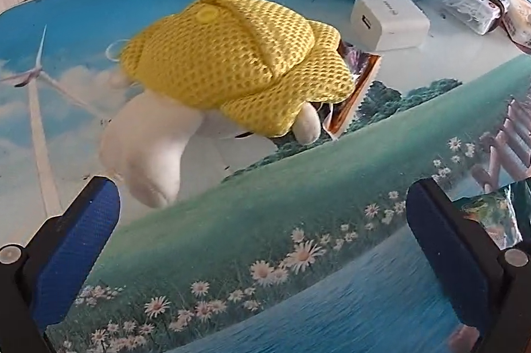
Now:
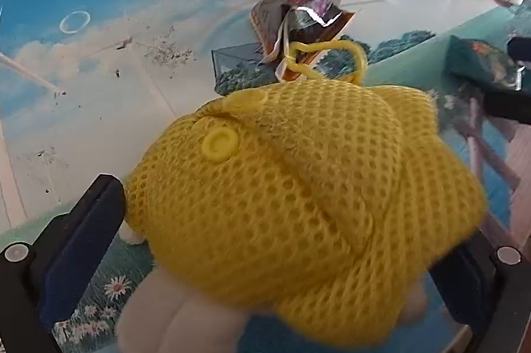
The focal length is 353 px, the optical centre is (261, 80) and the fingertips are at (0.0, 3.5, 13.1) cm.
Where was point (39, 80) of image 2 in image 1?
[85, 106]
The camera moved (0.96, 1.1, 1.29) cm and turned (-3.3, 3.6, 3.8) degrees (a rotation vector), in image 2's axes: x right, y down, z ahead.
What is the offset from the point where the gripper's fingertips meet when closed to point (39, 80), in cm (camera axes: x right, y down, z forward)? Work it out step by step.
In image 1: (85, 106)
Lens distortion: too large to triangulate
Estimated depth ≈ 16.5 cm
Right of the camera ≈ -12.1 cm
Down from the camera ≈ 0.0 cm
Offset = (right, down, depth) - fingertips = (-12.1, 0.0, 16.5) - (0.0, 3.5, 13.1) = (-12.1, -3.5, 3.4) cm
Would the fingertips close on that exact spot? no
